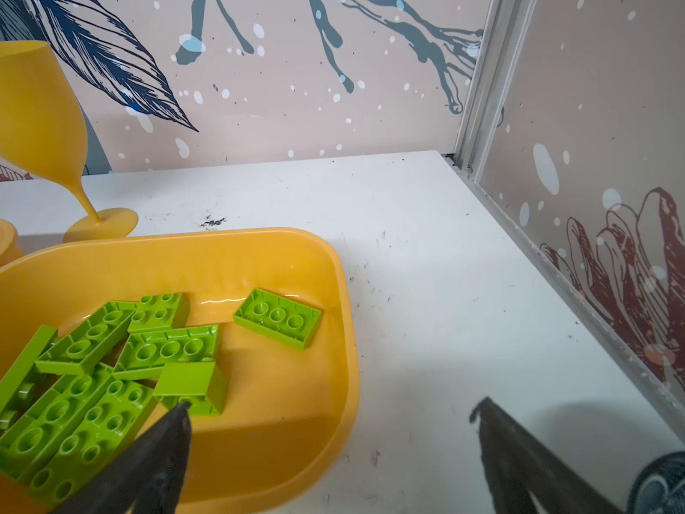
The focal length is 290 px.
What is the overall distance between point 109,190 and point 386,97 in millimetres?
414

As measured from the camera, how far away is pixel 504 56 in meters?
0.385

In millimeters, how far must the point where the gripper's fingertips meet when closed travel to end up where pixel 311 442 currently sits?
102

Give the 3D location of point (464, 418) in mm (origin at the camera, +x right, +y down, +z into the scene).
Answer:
(79, 98, 191)

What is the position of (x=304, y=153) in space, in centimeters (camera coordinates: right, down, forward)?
(-6.3, -15.9, 46.7)

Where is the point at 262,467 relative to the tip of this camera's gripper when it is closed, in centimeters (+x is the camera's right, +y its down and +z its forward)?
(-4.4, 6.7, 7.5)

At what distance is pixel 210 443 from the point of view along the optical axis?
0.588 ft

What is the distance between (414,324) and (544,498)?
0.174m

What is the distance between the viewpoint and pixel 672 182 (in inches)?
9.04

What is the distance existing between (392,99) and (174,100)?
1.033ft

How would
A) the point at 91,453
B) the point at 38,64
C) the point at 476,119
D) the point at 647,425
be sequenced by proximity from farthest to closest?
the point at 476,119, the point at 38,64, the point at 647,425, the point at 91,453

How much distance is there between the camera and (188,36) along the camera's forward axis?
0.357 metres

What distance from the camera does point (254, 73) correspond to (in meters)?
0.392

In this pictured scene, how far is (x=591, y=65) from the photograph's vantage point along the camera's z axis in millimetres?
281

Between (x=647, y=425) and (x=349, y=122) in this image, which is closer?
(x=647, y=425)

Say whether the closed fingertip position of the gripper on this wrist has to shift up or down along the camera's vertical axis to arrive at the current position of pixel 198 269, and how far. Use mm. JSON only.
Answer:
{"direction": "up", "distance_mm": 39}

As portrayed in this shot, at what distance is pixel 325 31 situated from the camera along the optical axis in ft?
1.228

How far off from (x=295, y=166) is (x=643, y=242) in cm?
39.5

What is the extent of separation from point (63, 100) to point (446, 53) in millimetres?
445

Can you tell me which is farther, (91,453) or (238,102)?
(238,102)

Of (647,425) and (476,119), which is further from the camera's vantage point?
(476,119)

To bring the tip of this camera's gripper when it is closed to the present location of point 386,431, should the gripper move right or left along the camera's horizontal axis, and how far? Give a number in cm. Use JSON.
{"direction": "right", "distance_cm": 3.1}

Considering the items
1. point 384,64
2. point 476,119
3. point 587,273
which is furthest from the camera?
point 476,119

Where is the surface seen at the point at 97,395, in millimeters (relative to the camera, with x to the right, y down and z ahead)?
(-160, 84, 185)

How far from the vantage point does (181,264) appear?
230 millimetres

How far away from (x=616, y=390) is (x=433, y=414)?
0.432 ft

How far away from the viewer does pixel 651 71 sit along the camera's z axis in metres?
0.234
